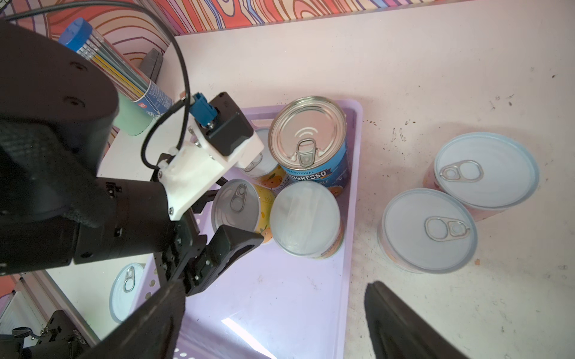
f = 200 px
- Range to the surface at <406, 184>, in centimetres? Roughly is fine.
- About 27 cm from the camera.
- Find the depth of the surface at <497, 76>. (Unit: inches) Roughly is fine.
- That's 11 in.
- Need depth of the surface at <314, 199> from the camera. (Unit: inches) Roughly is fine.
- Roughly 9 in.
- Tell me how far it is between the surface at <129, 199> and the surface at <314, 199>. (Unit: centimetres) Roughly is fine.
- They're about 16 cm apart.
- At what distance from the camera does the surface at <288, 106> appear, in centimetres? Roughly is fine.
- About 24 cm.
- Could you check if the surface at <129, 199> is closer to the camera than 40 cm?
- yep
